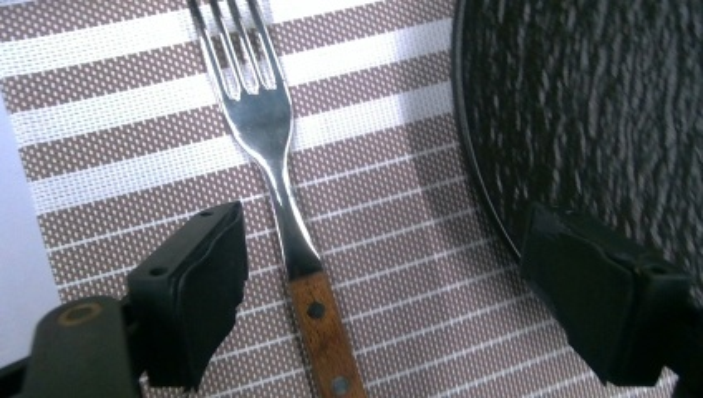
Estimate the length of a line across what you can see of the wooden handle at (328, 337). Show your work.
Real size ≈ 1.3 cm
Edge pixels: (306, 345), (344, 333)
Size in pixels = √((344 − 306)² + (345 − 333)²) = 40 px
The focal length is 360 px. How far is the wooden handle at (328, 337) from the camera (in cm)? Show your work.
Distance = focal length × real size / size in pixels = 360 × 1.3 / 40 = 11.7 cm
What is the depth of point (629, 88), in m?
0.132
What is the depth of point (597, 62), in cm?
12.9
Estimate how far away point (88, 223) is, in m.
0.120
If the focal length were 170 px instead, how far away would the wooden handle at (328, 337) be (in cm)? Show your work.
Distance = focal length × real size / size in pixels = 170 × 1.3 / 40 = 5.5 cm
